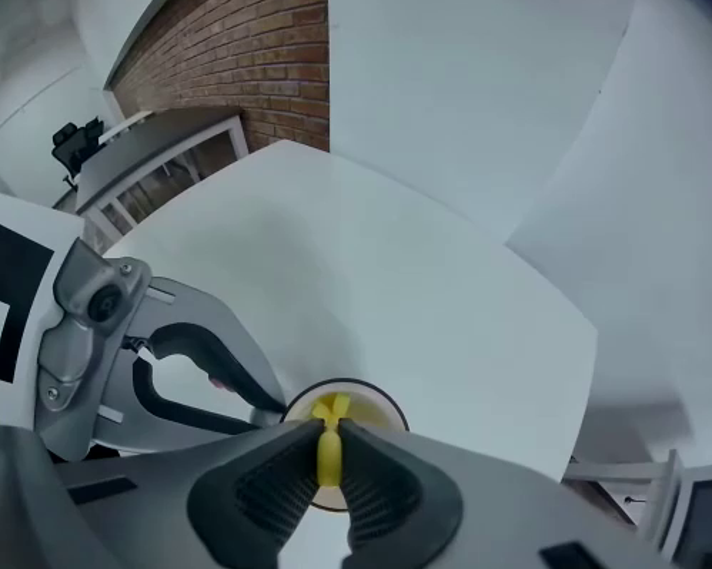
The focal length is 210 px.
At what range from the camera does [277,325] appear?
0.760ft

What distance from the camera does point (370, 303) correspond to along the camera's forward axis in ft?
0.844

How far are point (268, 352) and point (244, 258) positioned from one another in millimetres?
144

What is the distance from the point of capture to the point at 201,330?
102 millimetres

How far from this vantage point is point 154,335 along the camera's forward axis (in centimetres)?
8.2

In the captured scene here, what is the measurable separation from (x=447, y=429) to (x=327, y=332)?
6.48 inches

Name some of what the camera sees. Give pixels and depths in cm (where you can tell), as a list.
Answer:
- yellow brush (331, 444): 9.0 cm
- cup (377, 407)

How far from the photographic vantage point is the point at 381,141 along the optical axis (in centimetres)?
37.4

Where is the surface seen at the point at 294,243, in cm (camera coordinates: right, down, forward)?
(-8.7, -6.0, 30.1)

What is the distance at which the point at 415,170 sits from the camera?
0.372 m

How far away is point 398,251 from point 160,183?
8.836 feet

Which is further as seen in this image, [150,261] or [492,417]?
[150,261]

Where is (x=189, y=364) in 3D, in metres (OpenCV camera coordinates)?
(-0.191, 0.088, 0.194)

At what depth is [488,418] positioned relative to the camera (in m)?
0.191

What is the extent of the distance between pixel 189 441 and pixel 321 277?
22.1 centimetres

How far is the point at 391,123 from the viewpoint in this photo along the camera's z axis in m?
0.338

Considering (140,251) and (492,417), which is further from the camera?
(140,251)

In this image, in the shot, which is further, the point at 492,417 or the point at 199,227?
the point at 199,227
